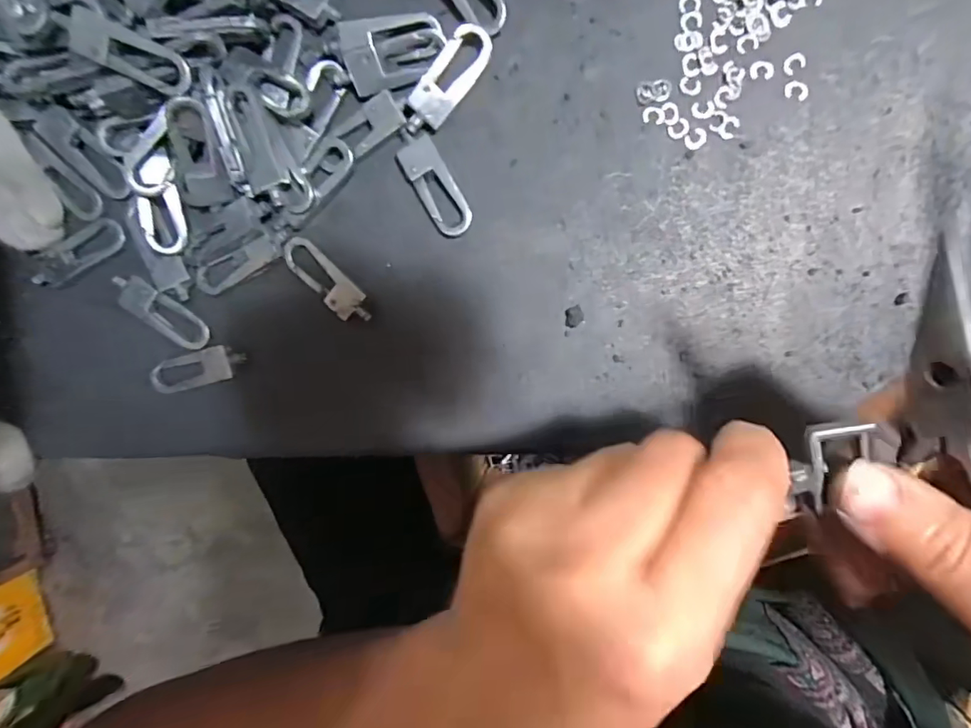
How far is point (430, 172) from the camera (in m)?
0.19
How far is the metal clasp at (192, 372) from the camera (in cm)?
21.2
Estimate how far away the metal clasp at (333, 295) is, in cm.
20.1
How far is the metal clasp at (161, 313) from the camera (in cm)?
20.7
